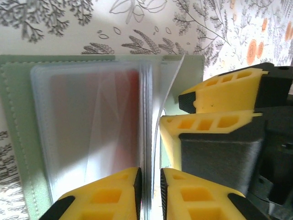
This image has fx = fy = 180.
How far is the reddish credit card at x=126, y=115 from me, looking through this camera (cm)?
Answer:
I'd say 12.2 centimeters.
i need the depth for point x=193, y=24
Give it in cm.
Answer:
Looks like 15.8 centimeters.
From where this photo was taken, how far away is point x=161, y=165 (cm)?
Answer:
16.8 centimeters, roughly.
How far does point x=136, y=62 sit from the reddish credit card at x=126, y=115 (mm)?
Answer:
approx 36 millimeters
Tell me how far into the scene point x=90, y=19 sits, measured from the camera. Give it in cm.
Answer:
9.6 centimeters from the camera.
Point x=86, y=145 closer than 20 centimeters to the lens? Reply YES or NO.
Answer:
YES
